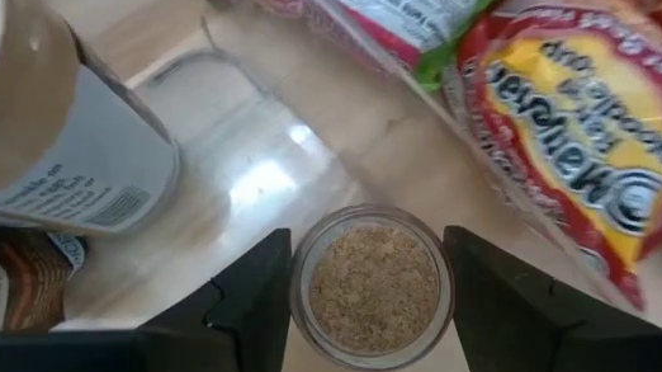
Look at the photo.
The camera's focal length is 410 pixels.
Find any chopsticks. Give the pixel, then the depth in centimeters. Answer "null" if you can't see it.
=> null
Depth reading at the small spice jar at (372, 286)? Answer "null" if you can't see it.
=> around 9.5 cm
